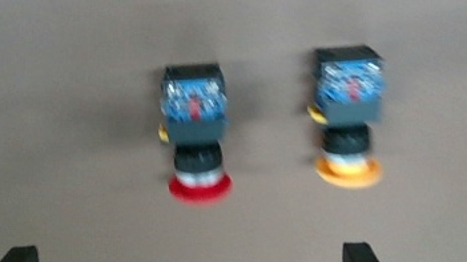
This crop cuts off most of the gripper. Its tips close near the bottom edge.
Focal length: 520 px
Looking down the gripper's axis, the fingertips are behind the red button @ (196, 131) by 0.125 m.
